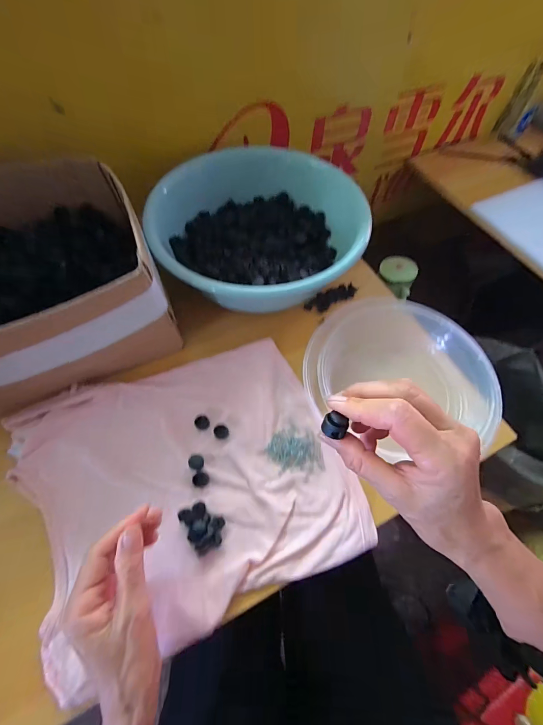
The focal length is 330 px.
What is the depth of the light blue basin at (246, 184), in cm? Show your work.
Edges: (142, 230), (372, 230)
Physical span ≈ 33.1 cm
Apparent span = 372 - 142 = 230 px
Depth = focal length * physical span / apparent span = 330 * 33.1 / 230 = 47.5 cm
